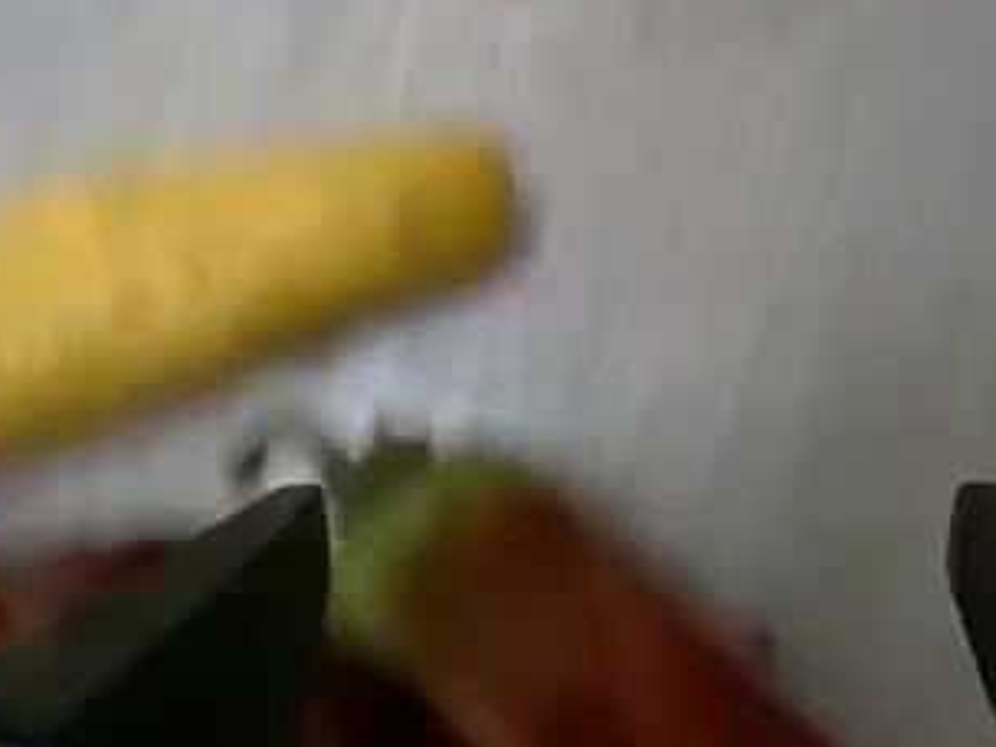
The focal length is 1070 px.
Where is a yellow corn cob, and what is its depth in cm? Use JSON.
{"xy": [60, 309], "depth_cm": 14.8}
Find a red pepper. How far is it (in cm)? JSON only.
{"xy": [434, 601], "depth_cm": 13.9}
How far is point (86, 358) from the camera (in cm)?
15.2
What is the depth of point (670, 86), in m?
0.184
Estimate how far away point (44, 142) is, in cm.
19.0
